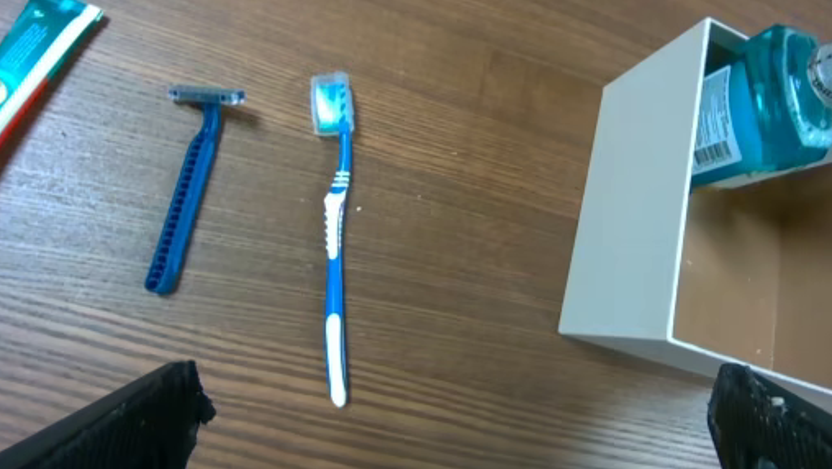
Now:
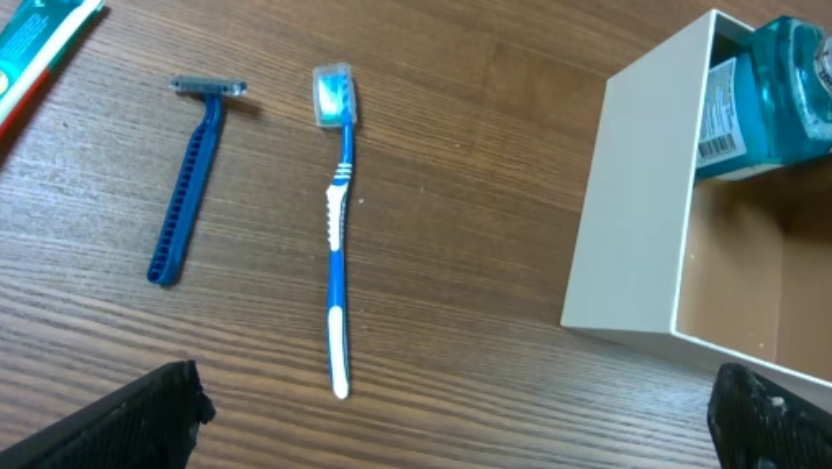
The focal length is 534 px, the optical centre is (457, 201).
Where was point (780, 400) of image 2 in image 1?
on the gripper
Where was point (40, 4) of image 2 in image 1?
[39, 14]
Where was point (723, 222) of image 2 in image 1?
[719, 229]
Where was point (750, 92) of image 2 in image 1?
[745, 100]
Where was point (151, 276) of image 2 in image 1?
[149, 285]
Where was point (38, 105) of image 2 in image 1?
[37, 115]
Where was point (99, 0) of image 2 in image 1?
[98, 10]
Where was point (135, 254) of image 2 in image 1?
[132, 263]
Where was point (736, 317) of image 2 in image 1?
[733, 323]
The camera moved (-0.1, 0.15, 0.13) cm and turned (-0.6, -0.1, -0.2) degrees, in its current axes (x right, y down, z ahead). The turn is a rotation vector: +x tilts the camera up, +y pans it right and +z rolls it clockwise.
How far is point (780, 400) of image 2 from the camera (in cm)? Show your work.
Match in image 1: it moves with the camera, so can't triangulate
Depth by eye ≈ 7.6 cm
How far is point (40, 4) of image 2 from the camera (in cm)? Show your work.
Match in image 1: (39, 14)
Lens distortion: small
Without the rotation = (39, 14) rotated by (0.6, 0.1, 0.2) degrees = (40, 6)
Disparity in y = 6 − 4 = 2 px, too small to triangulate
Depth by eye ≈ 27.0 cm
